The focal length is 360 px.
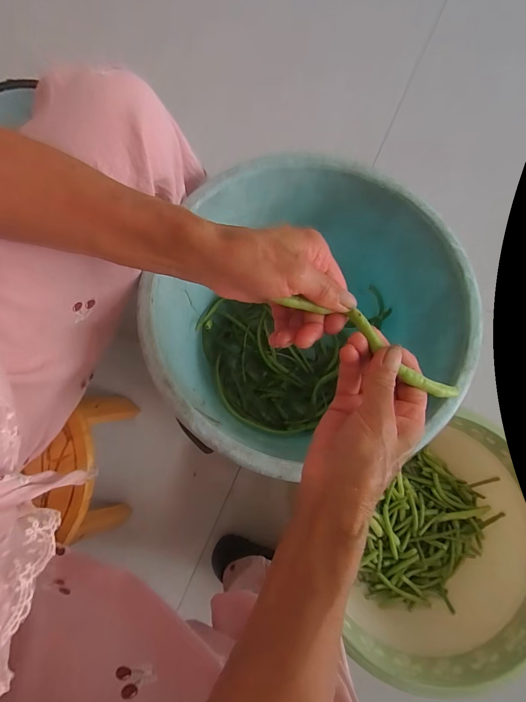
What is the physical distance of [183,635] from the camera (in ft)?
0.906

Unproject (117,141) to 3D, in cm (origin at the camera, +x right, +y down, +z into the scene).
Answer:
(-10.8, -15.6, 26.7)

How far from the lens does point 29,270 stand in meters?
0.288

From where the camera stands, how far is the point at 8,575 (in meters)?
0.188

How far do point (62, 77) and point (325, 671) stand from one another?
1.346ft

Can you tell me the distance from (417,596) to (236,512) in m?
0.309

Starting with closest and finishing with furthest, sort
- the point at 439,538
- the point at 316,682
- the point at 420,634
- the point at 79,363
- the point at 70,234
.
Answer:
the point at 316,682, the point at 70,234, the point at 79,363, the point at 420,634, the point at 439,538

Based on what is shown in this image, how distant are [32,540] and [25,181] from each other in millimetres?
208

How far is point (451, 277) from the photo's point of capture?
0.386 metres

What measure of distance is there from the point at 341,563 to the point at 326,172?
380 millimetres

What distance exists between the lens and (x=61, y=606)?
29.6cm

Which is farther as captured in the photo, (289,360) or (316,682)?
(289,360)

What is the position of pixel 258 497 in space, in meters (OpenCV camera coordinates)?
(-0.008, 0.249, 0.606)

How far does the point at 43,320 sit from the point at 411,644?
0.619 m

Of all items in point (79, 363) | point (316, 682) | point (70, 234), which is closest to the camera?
point (316, 682)

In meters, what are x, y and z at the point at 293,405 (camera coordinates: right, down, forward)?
(0.052, 0.094, 0.611)

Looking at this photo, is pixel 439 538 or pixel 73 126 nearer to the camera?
pixel 73 126

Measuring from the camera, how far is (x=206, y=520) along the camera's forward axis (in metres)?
0.597

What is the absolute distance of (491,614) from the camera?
0.508 m

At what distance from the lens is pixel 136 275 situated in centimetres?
36.0

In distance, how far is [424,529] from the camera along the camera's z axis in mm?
564

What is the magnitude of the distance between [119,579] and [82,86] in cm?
40.1

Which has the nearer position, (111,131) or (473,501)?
(111,131)
